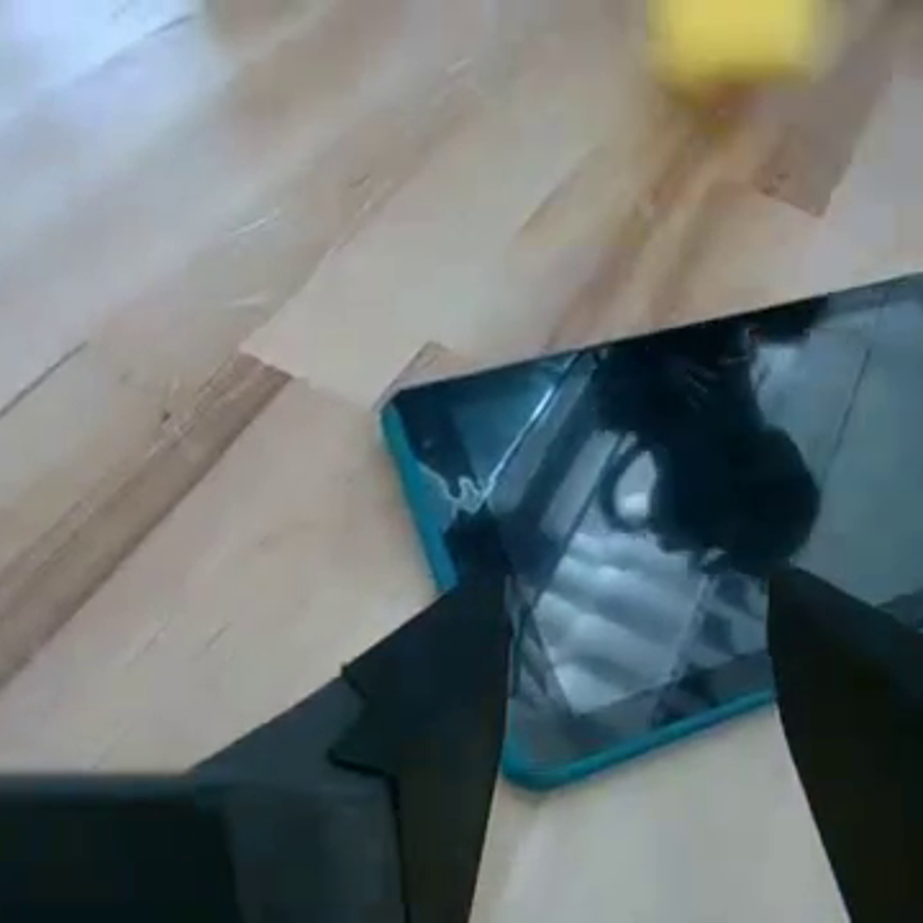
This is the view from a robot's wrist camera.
Direction to move the gripper sideways, toward the yellow microfiber cloth at 726,42: right.
the on-screen vertical direction for getting the yellow microfiber cloth at 726,42 to the tablet is down
In the image, the sideways direction away from the tablet for the gripper is left.
